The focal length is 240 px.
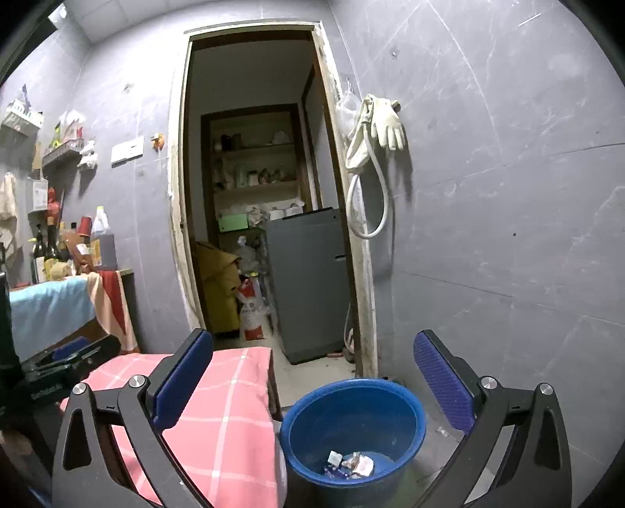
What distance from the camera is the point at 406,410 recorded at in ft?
1.265

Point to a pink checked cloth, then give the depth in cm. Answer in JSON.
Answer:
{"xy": [218, 414], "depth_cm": 30.6}

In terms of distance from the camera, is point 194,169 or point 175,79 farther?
point 194,169

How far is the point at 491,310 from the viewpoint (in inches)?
18.53

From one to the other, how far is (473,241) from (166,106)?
124.5 centimetres

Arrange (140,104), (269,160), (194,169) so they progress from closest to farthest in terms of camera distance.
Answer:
(140,104) < (194,169) < (269,160)

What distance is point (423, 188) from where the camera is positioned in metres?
0.684

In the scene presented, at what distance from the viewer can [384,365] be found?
1040mm

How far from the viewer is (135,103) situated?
0.701 m

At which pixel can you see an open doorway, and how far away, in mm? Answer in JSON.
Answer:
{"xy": [258, 195], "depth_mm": 2126}

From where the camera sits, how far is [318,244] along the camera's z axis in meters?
1.319

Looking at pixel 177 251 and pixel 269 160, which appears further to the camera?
pixel 269 160

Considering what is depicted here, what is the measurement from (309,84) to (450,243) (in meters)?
1.833

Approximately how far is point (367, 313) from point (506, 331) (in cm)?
63.5

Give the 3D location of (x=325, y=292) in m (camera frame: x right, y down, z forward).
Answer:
(0.087, 0.183, 1.343)

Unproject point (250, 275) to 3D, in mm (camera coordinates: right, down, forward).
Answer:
(-468, 124, 1859)

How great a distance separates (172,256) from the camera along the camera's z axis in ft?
2.684

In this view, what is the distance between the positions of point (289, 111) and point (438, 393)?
251.5 centimetres

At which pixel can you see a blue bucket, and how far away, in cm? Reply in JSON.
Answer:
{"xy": [351, 421], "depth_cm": 49.1}

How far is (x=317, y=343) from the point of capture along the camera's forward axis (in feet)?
4.461

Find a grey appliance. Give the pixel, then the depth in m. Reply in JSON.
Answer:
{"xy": [309, 285], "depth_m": 1.316}
